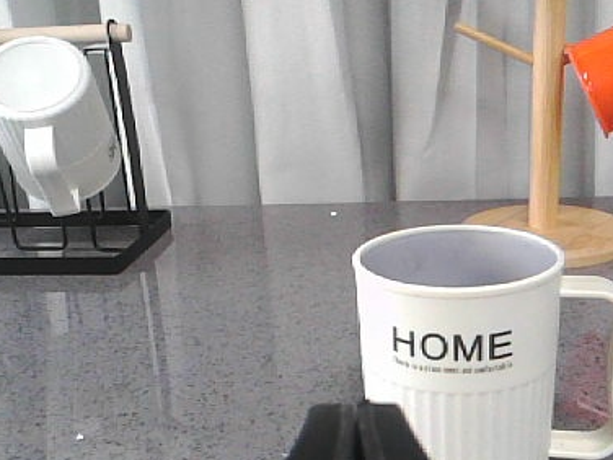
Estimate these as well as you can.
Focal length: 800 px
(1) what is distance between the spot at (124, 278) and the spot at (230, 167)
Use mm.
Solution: The direct distance between the spot at (124, 278) and the spot at (230, 167) works out to 235 millimetres.
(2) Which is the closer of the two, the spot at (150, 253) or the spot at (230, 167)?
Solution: In the depth comparison of the spot at (150, 253) and the spot at (230, 167), the closer one is the spot at (150, 253).
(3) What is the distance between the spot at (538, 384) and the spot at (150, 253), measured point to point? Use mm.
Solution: The spot at (150, 253) lies at a distance from the spot at (538, 384) of about 417 millimetres.
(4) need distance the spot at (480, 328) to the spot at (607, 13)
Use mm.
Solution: The spot at (607, 13) lies at a distance from the spot at (480, 328) of about 502 millimetres.
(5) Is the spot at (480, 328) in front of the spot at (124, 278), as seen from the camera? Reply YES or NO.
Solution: YES.
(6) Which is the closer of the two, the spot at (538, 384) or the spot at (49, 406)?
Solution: Weighing the spot at (538, 384) against the spot at (49, 406) for camera distance, the nearer is the spot at (538, 384).
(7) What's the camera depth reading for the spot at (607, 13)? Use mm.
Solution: The spot at (607, 13) has a depth from the camera of 689 millimetres.
